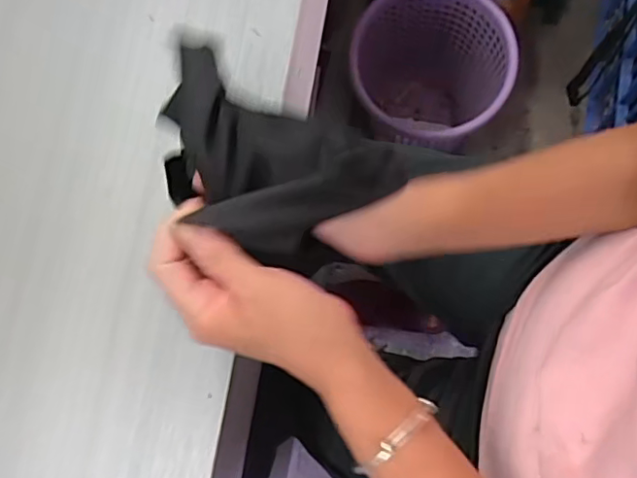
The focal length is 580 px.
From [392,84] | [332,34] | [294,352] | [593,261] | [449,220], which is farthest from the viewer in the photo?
[392,84]

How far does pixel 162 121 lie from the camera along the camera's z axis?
0.439 m

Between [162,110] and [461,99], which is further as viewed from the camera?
[461,99]

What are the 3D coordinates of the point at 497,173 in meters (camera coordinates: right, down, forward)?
(0.121, -0.043, 0.391)

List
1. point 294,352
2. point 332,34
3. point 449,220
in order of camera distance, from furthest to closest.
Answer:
point 332,34
point 449,220
point 294,352

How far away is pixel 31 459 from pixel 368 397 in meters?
0.283

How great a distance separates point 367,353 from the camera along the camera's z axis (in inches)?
13.33

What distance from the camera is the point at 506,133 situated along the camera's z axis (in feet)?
4.153

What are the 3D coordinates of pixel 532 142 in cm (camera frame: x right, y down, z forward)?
(48.1, -21.2, 130.2)

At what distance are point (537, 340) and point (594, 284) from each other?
0.058 meters

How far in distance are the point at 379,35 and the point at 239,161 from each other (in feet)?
2.687

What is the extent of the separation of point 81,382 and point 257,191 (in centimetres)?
23.4

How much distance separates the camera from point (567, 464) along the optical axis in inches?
13.26

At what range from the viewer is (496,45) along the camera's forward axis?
1023 mm

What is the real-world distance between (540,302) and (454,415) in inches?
5.91

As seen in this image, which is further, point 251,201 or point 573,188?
point 573,188

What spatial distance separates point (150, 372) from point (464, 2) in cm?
86.4

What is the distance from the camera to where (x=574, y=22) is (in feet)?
4.012

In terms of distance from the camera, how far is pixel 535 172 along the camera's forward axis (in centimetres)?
39.6

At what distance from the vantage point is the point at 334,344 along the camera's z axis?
1.053 ft

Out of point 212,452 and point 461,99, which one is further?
point 461,99

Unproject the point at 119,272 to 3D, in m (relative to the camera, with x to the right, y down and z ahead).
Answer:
(-0.157, 0.028, 0.465)

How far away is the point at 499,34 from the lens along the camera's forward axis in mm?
1004
